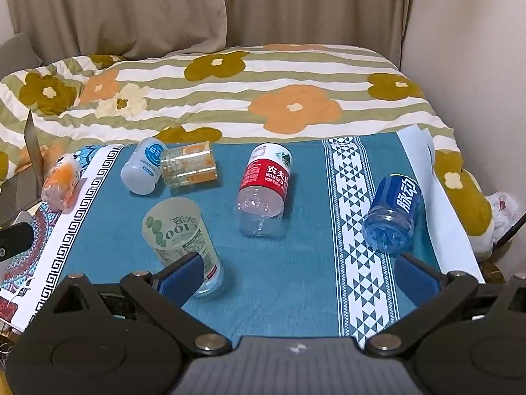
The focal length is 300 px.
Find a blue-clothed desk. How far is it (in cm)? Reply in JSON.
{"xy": [292, 291], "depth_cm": 32.8}
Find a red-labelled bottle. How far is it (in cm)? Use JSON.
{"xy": [264, 190], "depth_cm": 36.2}
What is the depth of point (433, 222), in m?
0.344
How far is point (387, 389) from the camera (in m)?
0.042
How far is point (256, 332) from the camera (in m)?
0.291
